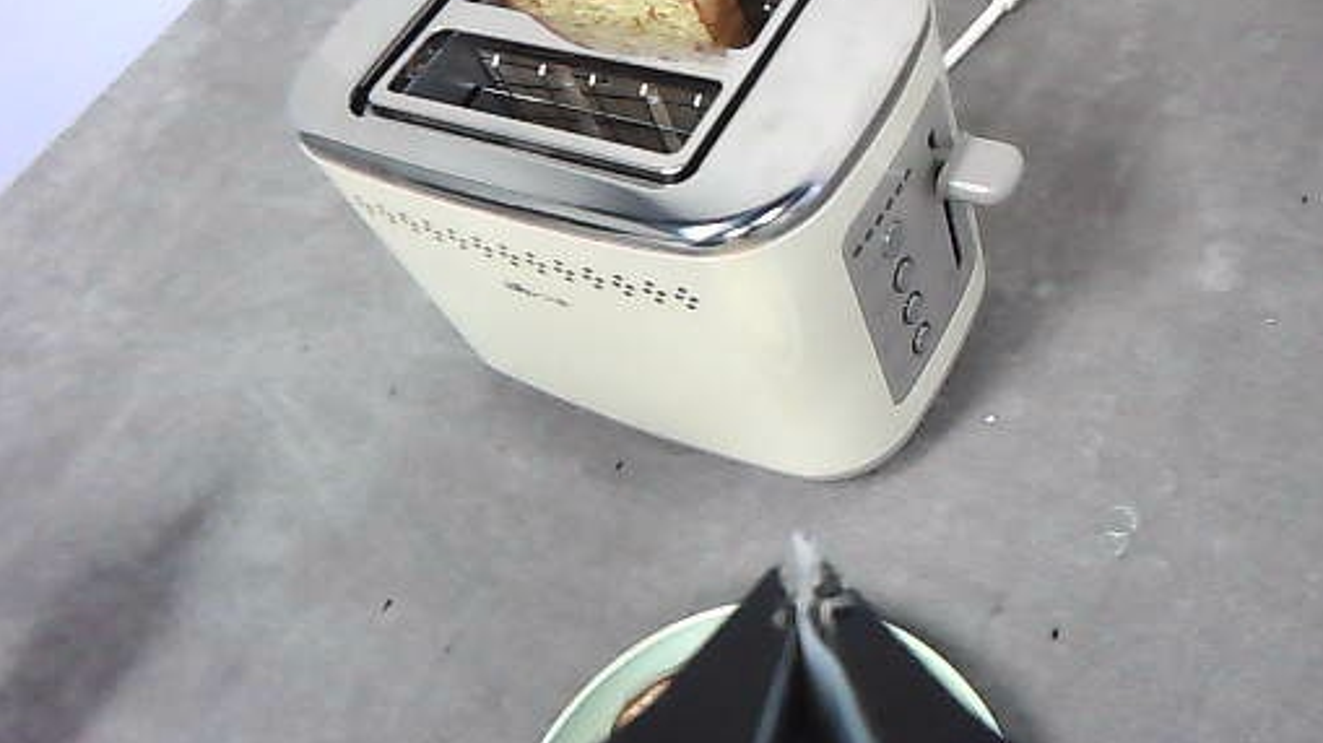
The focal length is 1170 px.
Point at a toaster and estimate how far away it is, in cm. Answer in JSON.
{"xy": [716, 250], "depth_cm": 38.3}
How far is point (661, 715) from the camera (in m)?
0.094
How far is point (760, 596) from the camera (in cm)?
12.0
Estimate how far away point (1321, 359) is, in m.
0.498
